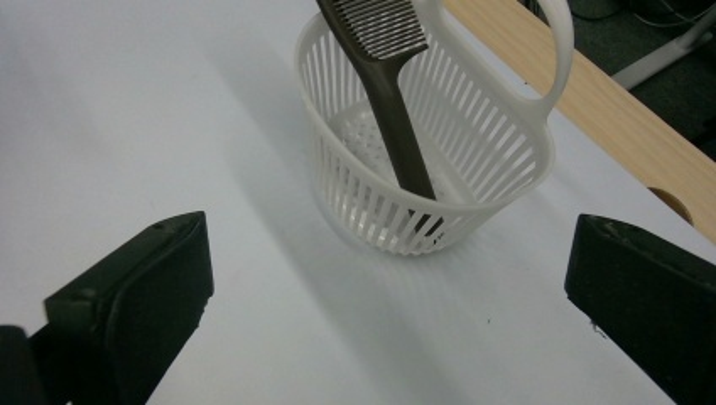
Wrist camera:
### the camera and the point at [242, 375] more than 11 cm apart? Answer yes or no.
yes

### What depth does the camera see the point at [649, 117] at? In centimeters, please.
about 32.6 cm

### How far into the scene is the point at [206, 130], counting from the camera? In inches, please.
about 10.6 in

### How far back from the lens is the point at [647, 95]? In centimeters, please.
about 118.5 cm

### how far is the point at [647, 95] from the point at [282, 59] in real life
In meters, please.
about 1.362 m

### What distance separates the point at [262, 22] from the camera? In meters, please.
about 0.319 m

